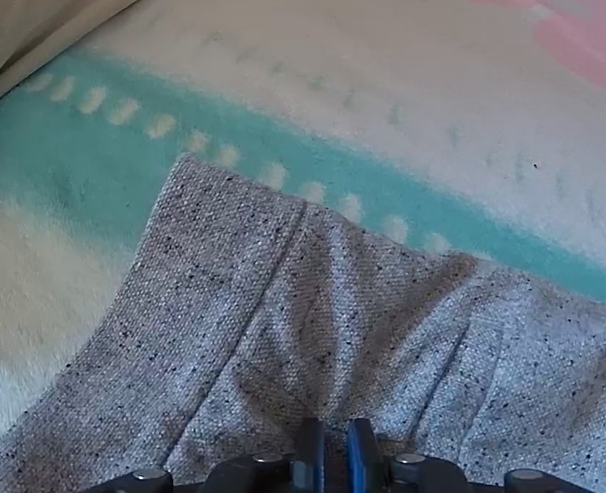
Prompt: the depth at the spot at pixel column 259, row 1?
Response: 31.5 centimetres

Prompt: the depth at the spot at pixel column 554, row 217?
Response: 24.3 centimetres

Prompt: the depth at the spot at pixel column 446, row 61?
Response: 30.6 centimetres

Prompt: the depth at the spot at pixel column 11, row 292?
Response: 17.5 centimetres

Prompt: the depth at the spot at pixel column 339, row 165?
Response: 24.0 centimetres

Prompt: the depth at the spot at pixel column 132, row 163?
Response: 21.8 centimetres

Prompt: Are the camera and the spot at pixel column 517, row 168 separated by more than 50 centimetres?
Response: nope

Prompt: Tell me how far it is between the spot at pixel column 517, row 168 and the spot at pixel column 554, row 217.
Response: 3.2 centimetres

